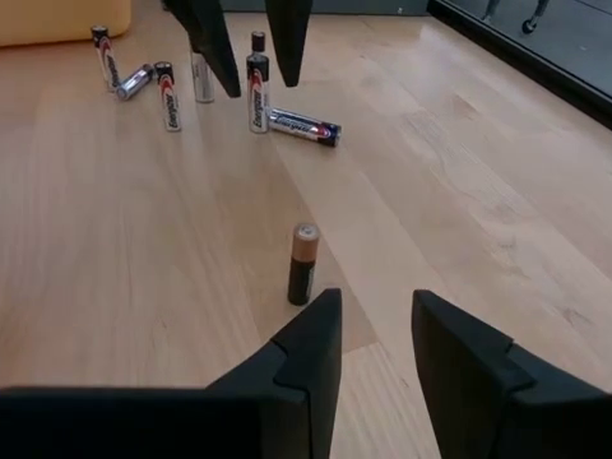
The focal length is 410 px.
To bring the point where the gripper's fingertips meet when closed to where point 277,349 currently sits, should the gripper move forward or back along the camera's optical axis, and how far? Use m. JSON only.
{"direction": "back", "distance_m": 0.036}

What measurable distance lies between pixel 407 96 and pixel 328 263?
21.6 cm

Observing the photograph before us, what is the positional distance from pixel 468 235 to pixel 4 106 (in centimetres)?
30.7

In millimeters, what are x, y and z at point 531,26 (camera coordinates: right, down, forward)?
(1866, -1689, 3282)

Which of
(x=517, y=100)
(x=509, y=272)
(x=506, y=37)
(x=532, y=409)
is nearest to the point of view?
(x=532, y=409)

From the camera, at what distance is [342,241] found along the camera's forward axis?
21.8 cm

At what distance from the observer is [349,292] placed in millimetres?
194

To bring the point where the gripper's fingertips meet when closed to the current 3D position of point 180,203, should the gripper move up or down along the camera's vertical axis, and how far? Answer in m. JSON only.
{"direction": "up", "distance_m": 0.033}

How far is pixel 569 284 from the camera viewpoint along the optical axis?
207 millimetres

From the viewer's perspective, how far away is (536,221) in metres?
0.244

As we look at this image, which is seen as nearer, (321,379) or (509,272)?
(321,379)

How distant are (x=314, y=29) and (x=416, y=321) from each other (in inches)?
17.19

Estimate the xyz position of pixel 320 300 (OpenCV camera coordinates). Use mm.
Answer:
(4, 17, 98)

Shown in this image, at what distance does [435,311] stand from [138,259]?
0.154 meters

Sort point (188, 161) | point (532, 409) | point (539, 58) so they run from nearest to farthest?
point (532, 409), point (188, 161), point (539, 58)

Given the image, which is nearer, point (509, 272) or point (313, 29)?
point (509, 272)

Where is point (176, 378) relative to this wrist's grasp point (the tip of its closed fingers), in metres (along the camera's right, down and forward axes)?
(-0.068, 0.036, 0.051)

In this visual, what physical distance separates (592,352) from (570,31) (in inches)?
173.98

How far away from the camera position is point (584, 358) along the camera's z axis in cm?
17.4

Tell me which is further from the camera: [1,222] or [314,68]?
[314,68]

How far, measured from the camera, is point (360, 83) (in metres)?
0.366

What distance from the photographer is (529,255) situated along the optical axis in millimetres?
221

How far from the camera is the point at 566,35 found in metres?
3.427

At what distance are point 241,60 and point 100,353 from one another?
0.293 metres

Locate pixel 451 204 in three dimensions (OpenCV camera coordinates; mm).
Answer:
(90, -15, 249)

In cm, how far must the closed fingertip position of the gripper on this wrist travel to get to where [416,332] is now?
1.4

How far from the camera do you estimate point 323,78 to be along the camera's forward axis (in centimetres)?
36.8
